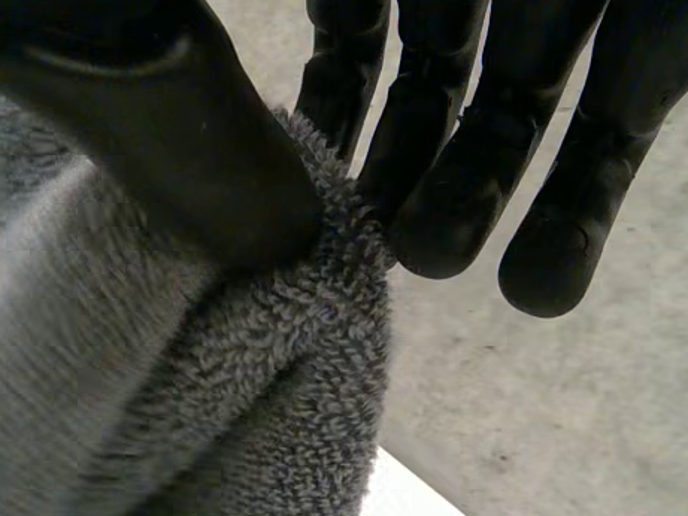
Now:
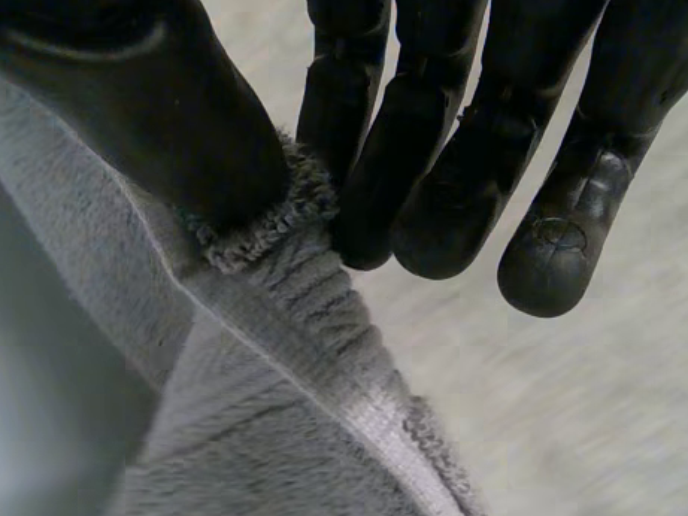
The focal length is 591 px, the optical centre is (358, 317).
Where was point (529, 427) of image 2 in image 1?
[614, 442]
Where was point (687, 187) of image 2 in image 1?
[678, 168]
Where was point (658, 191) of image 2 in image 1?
[653, 181]
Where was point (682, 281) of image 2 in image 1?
out of view
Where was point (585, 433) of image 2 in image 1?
[672, 430]
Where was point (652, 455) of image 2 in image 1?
out of view
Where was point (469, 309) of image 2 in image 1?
[515, 348]
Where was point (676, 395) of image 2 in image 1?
out of view
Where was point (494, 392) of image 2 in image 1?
[568, 419]
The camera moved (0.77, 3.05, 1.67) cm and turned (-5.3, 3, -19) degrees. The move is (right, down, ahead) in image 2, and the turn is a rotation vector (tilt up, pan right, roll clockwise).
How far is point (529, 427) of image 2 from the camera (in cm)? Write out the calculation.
Match in image 1: (614, 442)
Lens distortion: small
Without the rotation = (614, 442) rotated by (5.3, -3, 19) degrees = (530, 453)
Shift in y = 453 - 427 = 26 px
Pixels from centre = 453 - 317 = 136 px
Depth = (focal length · move down - pixels from centre · move ahead) / shift = (591 · 3.05 - 136 · 1.67) / 26 = (1802.55 - 227.12) / 26 = 1575.43 / 26 = 60.6 cm
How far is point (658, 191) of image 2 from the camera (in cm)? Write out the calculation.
Match in image 1: (653, 181)
Lens distortion: small
Without the rotation = (653, 181) rotated by (5.3, -3, 19) degrees = (657, 226)
Shift in y = 226 - 191 = 35 px
Pixels from centre = 226 - 317 = -91 px
Depth = (focal length · move down - pixels from centre · move ahead) / shift = (591 · 3.05 - (-91) · 1.67) / 35 = (1802.55 - (-151.97)) / 35 = 1954.52 / 35 = 55.8 cm
